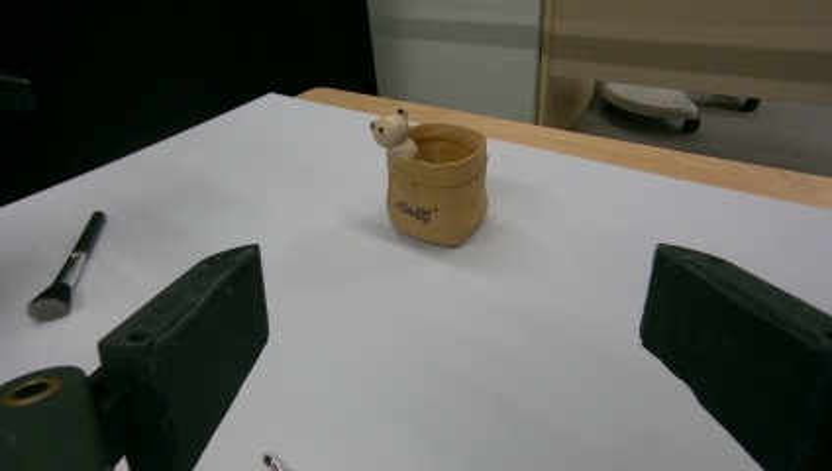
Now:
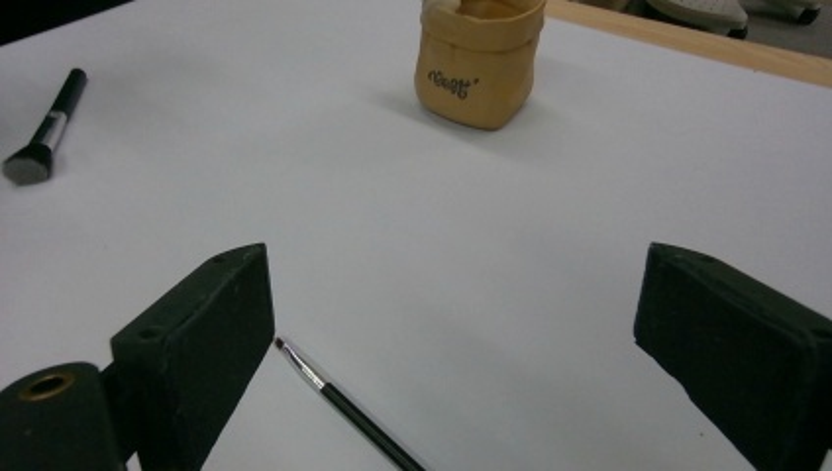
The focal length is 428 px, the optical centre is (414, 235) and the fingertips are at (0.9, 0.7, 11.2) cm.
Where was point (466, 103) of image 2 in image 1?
[430, 226]
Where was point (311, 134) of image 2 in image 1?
[298, 259]
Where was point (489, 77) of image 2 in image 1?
[446, 206]
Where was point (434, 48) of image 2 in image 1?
[399, 185]
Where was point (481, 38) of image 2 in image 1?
[435, 177]
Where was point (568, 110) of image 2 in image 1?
[520, 224]
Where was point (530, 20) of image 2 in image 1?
[475, 160]
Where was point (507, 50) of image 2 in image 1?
[458, 184]
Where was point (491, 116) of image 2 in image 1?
[452, 236]
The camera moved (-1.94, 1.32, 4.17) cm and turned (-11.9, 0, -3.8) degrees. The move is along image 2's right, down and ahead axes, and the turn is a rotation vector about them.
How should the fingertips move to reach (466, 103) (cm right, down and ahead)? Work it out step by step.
Match in image 1: (430, 226)
Lens distortion: small
Corrected for the turn = (430, 226) rotated by (11.9, 0, 3.8) degrees = (434, 137)
Disparity in y = 137 − 103 = 34 px
Pixels from centre = 137 − 235 = -98 px
Depth = (focal length × move down − pixels from centre × move ahead) ÷ disparity = (428 × 1.32 − (-98) × 4.17) ÷ 34 = (564.96 − (-408.66)) ÷ 34 = 973.62 ÷ 34 = 28.6 cm
Right of the camera = (x − centre x) × depth ÷ focal length = (466 − 414) × 28.6 ÷ 428 = 3.5 cm
Down from the camera = (y − centre y) × depth ÷ focal length = (103 − 235) × 28.6 ÷ 428 = -8.8 cm
From the fingertips = (right, down, depth) − fingertips = (3.5, -8.8, 28.6) − (0.9, 0.7, 11.2) = (2.6, -9.5, 17.4) cm
Between the fingers? no
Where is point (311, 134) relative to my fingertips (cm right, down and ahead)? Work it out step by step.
Match in image 1: (298, 259)
Lens distortion: small
Corrected for the turn = (298, 259) rotated by (11.9, 0, 3.8) degrees = (298, 162)
Disparity in y = 162 − 134 = 28 px
Pixels from centre = 162 − 235 = -73 px
Depth = (focal length × move down − pixels from centre × move ahead) ÷ disparity = (428 × 1.32 − (-73) × 4.17) ÷ 28 = (564.96 − (-304.41)) ÷ 28 = 869.37 ÷ 28 = 31.0 cm
Right of the camera = (x − centre x) × depth ÷ focal length = (311 − 414) × 31.0 ÷ 428 = -7.5 cm
Down from the camera = (y − centre y) × depth ÷ focal length = (134 − 235) × 31.0 ÷ 428 = -7.3 cm
From the fingertips = (right, down, depth) − fingertips = (-7.5, -7.3, 31.0) − (0.9, 0.7, 11.2) = (-8.4, -8.0, 19.8) cm
Between the fingers? no
